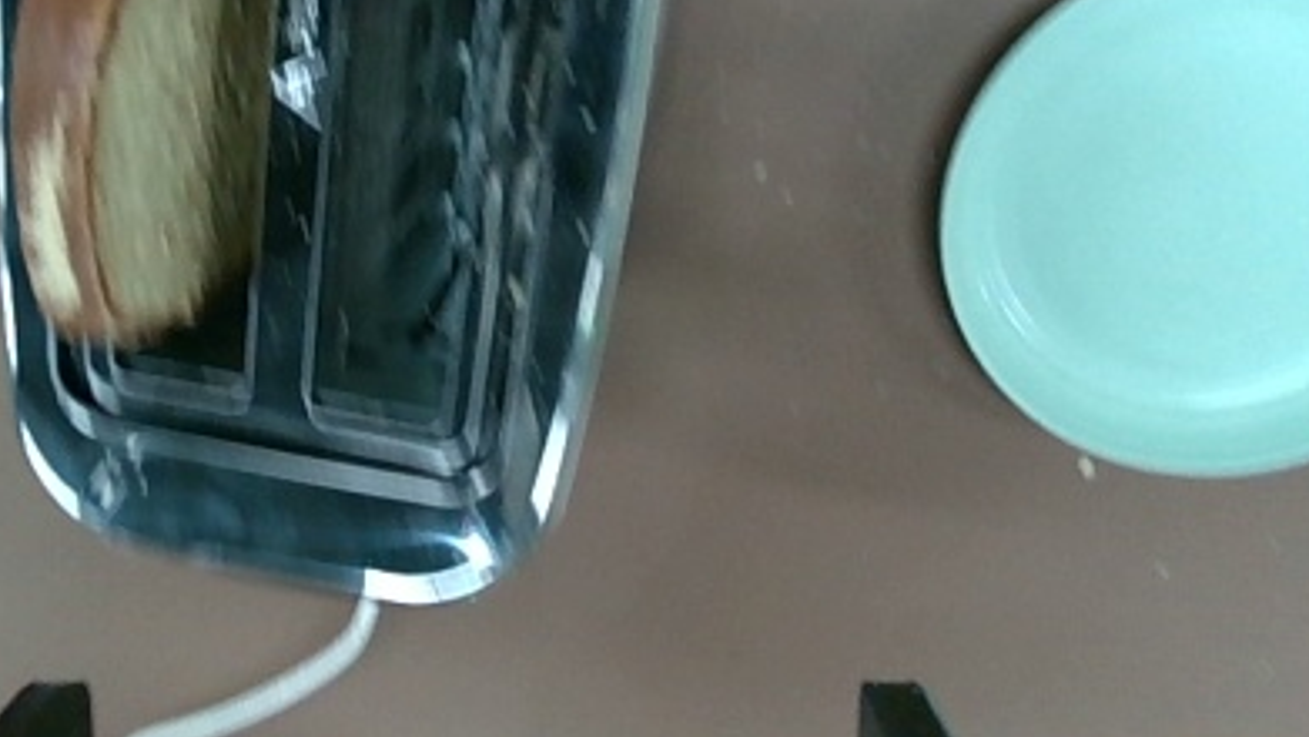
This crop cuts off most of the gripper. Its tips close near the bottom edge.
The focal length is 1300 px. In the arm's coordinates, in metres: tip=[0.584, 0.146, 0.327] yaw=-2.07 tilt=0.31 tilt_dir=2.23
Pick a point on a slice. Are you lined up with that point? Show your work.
Slice: at (138, 78)
Where the gripper would land: (603, 236)
Offset right in the picture ≈ -0.098 m
Offset up in the picture ≈ 0.047 m
Picture right, in the arm's axes = (cos(yaw), sin(yaw)) = (cos(-2.07), sin(-2.07)) = (-0.479, -0.878)
Picture up, in the arm's axes = (-sin(yaw), cos(yaw)) = (0.878, -0.479)
Move = offset right × picture right + offset up × picture up = -0.098 × (-0.479, -0.878) + 0.047 × (0.878, -0.479) = (0.088, 0.064) m
Target = tip + move = (0.584, 0.146) + (0.088, 0.064) = (0.672, 0.210) m
Distance to move = √(0.088² + 0.064²) = 0.109 m
Lined up (within 0.02 m)? 0.109 ≥ 0.02, so no
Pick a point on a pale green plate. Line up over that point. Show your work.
Pale green plate: at (1247, 202)
Where the gripper would land: (603, 236)
Offset right in the picture ≈ 0.215 m
Offset up in the picture ≈ -0.048 m (as if seen from straight overhead; perspective puts the point's pixel above the landing spot)
Picture right, in the arm's axes = (cos(yaw), sin(yaw)) = (cos(-2.07), sin(-2.07)) = (-0.479, -0.878)
Picture up, in the arm's axes = (-sin(yaw), cos(yaw)) = (0.878, -0.479)
Move = offset right × picture right + offset up × picture up = 0.215 × (-0.479, -0.878) + (-0.048) × (0.878, -0.479) = (-0.145, -0.166) m
Target = tip + move = (0.584, 0.146) + (-0.145, -0.166) = (0.439, -0.020) m
Distance to move = √((-0.145)² + (-0.166)²) = 0.220 m
Already lined up (within 0.02 m)? 0.220 ≥ 0.02, so no
